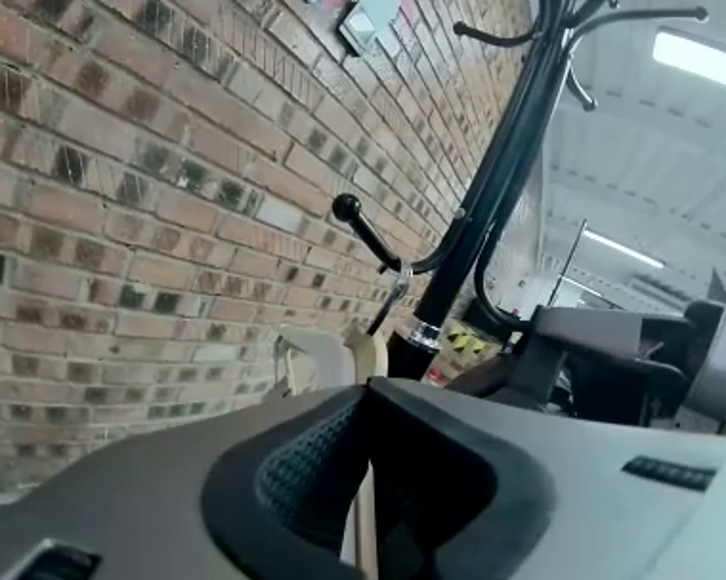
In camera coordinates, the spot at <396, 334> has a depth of 11.2 inches.
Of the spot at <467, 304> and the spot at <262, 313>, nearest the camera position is the spot at <262, 313>.
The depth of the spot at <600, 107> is 59.9 inches.
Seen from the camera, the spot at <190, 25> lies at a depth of 10.4 inches.
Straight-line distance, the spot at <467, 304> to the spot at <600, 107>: 72.6 inches.
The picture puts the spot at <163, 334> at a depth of 19.7 inches.
